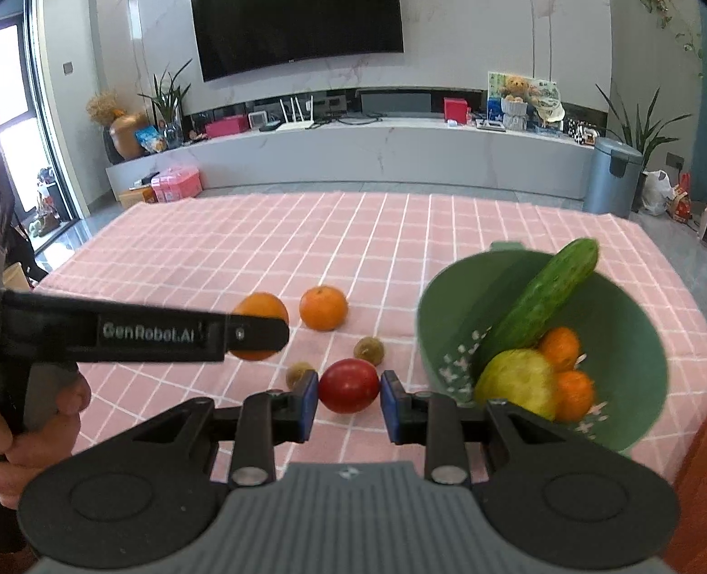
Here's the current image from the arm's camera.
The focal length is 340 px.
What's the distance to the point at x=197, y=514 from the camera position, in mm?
40 millimetres
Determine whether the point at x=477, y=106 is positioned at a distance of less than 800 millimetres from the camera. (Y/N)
N
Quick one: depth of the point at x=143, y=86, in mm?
1831 millimetres
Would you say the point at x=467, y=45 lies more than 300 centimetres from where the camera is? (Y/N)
N
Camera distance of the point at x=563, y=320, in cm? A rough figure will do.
27 centimetres
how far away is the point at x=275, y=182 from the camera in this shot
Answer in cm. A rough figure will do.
187 centimetres
